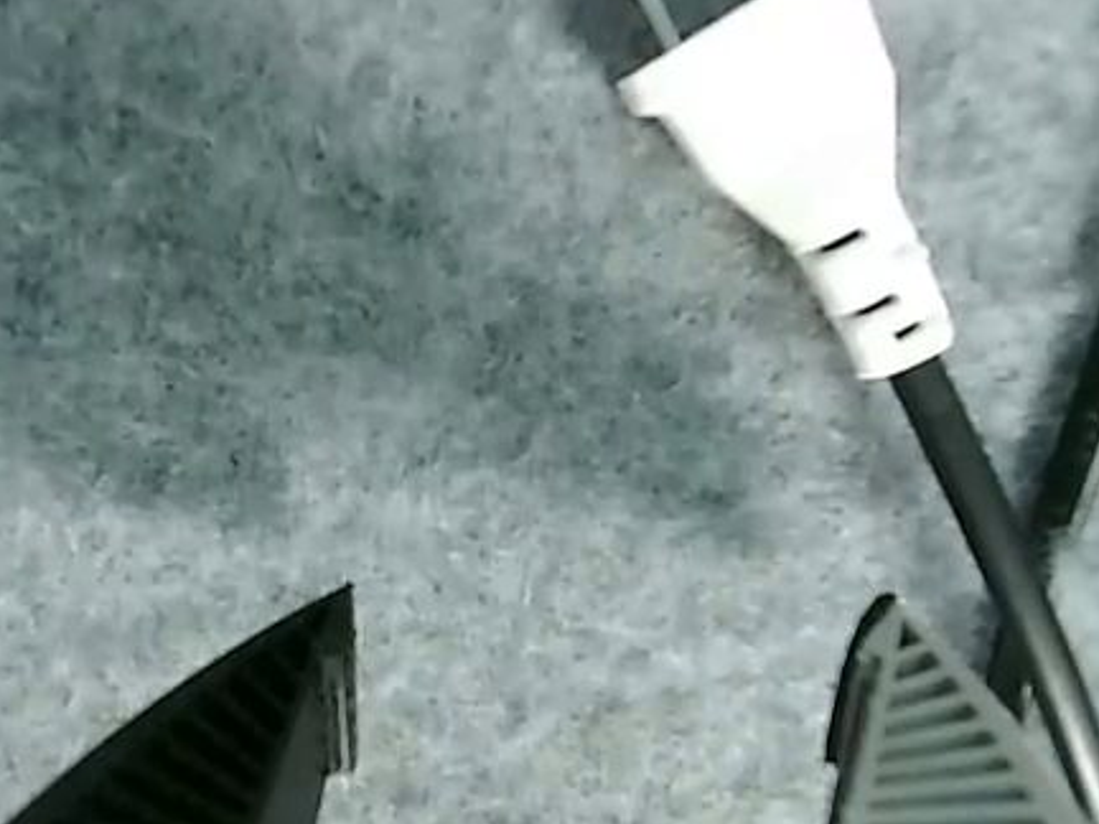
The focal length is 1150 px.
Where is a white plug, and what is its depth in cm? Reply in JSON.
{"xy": [777, 95], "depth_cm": 10.4}
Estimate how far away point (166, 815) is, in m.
0.09
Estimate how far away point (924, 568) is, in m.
0.13
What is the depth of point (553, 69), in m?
0.11
